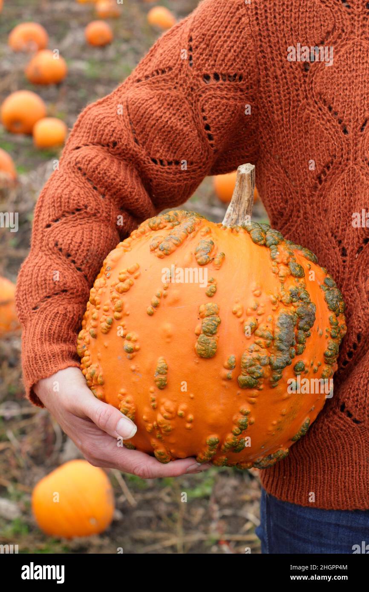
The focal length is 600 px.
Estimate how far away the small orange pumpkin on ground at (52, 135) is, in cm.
562.5
